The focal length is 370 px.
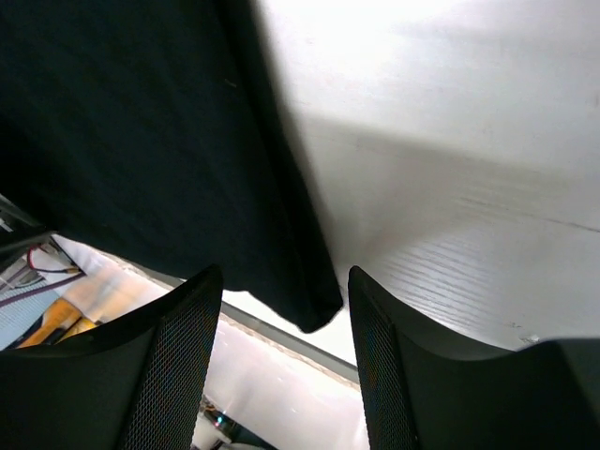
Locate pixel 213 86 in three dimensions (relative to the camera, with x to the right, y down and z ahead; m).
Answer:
(-0.026, -0.044, 0.110)

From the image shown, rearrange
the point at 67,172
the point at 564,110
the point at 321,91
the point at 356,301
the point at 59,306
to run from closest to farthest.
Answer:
1. the point at 564,110
2. the point at 321,91
3. the point at 356,301
4. the point at 67,172
5. the point at 59,306

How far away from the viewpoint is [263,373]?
0.357 m

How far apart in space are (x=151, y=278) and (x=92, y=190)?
5.15 inches

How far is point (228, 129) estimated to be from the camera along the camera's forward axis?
119 mm

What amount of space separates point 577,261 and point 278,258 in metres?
0.100

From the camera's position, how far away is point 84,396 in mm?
54

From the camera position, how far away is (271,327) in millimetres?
261

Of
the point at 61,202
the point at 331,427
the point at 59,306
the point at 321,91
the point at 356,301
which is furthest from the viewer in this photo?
the point at 59,306

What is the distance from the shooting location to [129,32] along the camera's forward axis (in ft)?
0.380

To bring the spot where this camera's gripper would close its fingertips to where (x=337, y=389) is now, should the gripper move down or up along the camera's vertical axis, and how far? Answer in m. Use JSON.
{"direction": "down", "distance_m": 0.102}

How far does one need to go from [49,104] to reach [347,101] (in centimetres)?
16.2

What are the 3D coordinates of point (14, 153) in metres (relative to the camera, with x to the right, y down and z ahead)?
(-0.190, -0.051, 0.241)

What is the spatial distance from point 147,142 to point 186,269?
0.288 ft

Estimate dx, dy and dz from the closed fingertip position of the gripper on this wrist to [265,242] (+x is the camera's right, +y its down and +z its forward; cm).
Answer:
(-0.8, -1.2, 0.0)

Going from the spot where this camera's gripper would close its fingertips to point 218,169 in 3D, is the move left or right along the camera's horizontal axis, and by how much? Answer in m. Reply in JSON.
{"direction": "left", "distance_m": 0.024}

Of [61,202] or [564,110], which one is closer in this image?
[564,110]

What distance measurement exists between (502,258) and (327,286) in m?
0.079

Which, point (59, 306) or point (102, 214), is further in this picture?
point (59, 306)

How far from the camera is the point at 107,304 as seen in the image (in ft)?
1.978

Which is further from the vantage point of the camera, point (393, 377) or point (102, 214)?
point (102, 214)

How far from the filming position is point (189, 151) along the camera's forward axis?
14.3 centimetres

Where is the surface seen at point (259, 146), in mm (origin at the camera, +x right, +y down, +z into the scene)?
(-14, -28, 122)

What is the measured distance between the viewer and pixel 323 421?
0.375m

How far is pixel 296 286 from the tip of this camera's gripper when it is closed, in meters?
0.016

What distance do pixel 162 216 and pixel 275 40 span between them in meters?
0.123

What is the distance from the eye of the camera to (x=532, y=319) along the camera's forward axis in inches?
4.67
